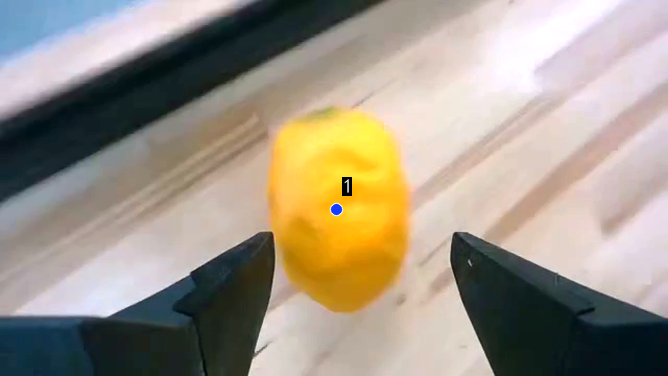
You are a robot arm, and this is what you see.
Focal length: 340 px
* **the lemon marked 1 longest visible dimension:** 7.3 cm
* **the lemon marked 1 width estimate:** 4.9 cm
